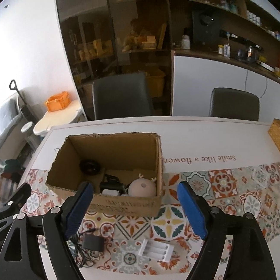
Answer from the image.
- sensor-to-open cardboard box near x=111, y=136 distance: 0.300m
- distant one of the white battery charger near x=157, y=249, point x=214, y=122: point x=214, y=122
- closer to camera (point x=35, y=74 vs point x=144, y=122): point x=144, y=122
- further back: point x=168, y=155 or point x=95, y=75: point x=95, y=75
